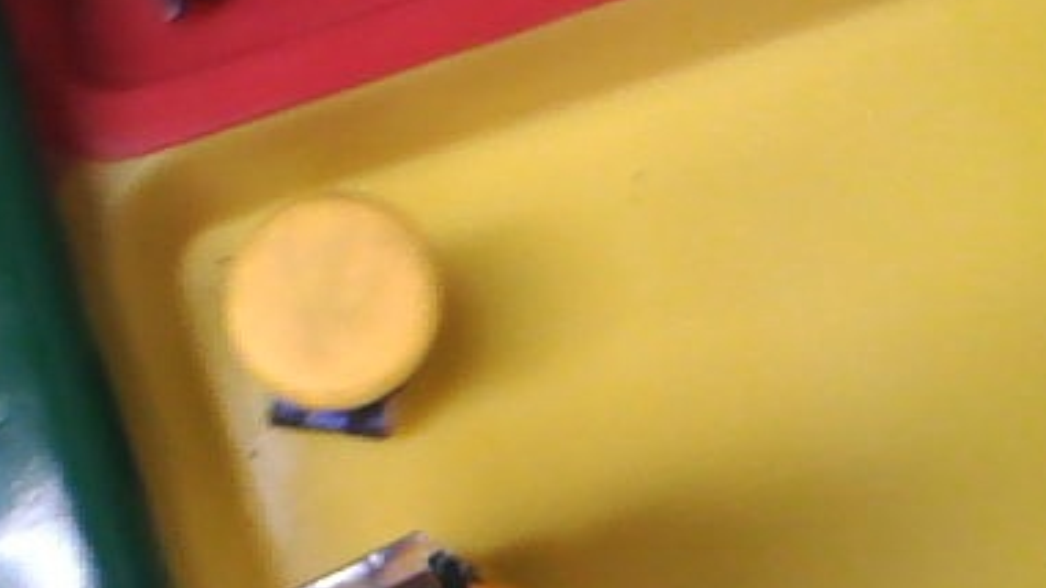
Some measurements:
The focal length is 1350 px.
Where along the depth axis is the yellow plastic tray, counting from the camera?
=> 30.9 centimetres
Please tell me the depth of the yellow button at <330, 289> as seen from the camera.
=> 23.7 centimetres
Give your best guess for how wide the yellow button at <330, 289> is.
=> 3.7 centimetres
